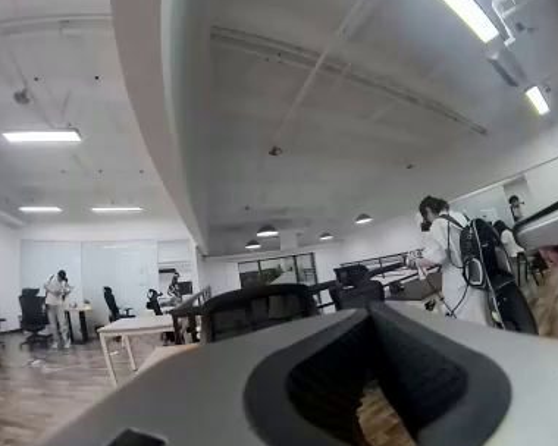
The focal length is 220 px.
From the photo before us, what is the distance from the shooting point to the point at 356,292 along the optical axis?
1633 millimetres

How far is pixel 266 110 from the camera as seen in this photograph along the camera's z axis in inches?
121.43

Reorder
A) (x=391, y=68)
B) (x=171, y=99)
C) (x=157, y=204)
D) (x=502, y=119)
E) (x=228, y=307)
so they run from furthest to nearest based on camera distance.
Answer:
(x=157, y=204), (x=502, y=119), (x=391, y=68), (x=171, y=99), (x=228, y=307)

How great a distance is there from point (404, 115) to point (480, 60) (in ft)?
5.107

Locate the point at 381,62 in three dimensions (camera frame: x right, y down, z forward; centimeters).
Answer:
(108.6, -194.7, 204.4)

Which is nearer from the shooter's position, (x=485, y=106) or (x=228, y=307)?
(x=228, y=307)

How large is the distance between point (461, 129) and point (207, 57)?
4848mm

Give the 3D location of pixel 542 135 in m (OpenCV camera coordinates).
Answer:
(4.836, -1.639, 2.007)

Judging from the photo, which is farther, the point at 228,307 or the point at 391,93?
the point at 391,93

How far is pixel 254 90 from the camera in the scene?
266.6 centimetres

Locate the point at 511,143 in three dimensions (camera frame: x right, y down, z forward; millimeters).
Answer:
(4701, -1655, 2707)

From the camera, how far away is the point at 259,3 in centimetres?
148.6

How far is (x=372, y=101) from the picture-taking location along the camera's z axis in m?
2.830

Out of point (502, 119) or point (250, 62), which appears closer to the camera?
point (250, 62)

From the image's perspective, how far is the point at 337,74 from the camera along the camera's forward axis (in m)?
2.261

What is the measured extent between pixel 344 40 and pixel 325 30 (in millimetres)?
261

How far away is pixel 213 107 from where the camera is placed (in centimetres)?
296.0

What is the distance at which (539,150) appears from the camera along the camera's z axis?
7.037 feet

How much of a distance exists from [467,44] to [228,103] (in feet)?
10.596

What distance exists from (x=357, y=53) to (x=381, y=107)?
1236 millimetres

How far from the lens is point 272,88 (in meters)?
2.652

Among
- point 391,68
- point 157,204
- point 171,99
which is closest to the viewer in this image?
point 171,99

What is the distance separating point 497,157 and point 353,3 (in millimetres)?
4495
